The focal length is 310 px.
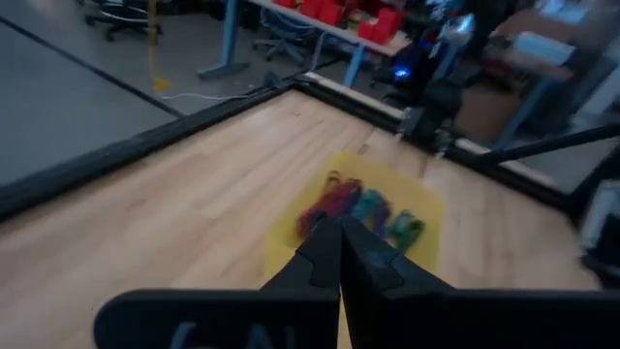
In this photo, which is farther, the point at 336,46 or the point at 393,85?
the point at 336,46

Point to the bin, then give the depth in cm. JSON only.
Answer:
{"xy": [425, 209], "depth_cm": 57.2}

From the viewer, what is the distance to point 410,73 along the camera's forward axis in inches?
133.26

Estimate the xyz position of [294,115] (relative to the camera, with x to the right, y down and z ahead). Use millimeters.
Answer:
(-42, -143, 727)

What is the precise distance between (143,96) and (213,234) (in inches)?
89.53

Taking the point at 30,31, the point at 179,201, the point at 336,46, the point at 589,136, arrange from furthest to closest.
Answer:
the point at 336,46, the point at 30,31, the point at 589,136, the point at 179,201

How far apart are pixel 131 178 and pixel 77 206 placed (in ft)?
0.25

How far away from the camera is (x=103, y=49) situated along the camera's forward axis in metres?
2.67

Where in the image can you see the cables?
(360,207)

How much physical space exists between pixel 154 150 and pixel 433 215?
1.593ft

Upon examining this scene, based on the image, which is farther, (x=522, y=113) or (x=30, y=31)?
(x=30, y=31)

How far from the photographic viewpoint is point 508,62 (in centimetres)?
199.0

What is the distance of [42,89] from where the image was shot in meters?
2.00

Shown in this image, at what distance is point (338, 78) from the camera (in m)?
3.72

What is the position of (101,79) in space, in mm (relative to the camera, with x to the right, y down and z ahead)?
(-1553, -719, 2289)

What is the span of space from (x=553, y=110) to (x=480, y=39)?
2.57 meters

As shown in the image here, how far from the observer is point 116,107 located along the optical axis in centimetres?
208.6

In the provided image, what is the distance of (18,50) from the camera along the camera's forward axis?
2.28m

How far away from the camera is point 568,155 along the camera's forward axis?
2.97 m
